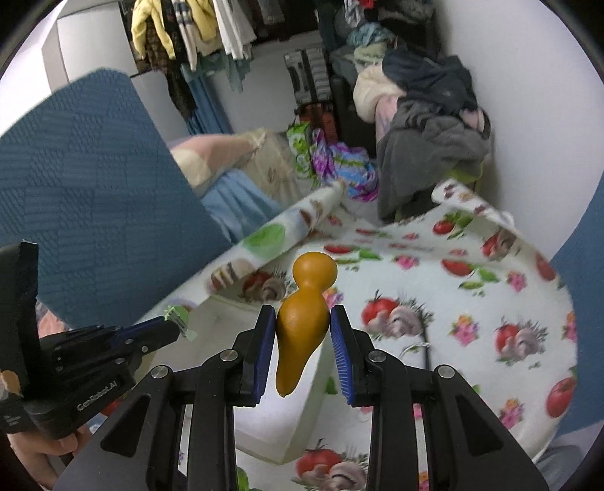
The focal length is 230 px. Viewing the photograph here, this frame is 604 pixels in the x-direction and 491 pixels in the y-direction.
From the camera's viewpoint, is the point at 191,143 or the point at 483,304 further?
the point at 191,143

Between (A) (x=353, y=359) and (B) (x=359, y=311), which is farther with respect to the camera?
(B) (x=359, y=311)

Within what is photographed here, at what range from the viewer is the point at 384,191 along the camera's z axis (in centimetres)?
85.2

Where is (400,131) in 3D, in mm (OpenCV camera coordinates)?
(330, -397, 637)

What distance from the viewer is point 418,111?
0.59 metres

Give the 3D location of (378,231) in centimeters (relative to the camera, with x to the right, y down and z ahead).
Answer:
(24.5, -6.4, 69.7)

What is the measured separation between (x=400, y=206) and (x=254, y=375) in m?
0.88

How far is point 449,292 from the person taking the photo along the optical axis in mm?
334

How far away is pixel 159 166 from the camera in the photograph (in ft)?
1.10

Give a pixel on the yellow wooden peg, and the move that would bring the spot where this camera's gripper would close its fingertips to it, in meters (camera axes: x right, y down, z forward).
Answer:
(304, 317), offset (0.001, -0.004, -0.016)

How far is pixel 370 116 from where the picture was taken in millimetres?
996

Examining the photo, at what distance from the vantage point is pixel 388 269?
0.40 meters

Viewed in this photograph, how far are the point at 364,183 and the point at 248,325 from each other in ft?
3.36

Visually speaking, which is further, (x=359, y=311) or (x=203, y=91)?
(x=203, y=91)

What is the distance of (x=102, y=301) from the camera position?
250 millimetres

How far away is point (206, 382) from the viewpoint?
0.06m

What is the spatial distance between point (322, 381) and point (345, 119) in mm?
1450

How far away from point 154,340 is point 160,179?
313mm
